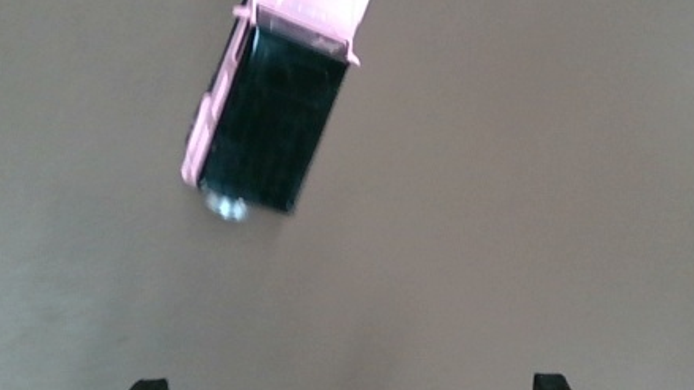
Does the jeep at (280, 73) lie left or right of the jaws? Left.
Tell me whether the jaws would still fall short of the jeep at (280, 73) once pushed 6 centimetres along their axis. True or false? true
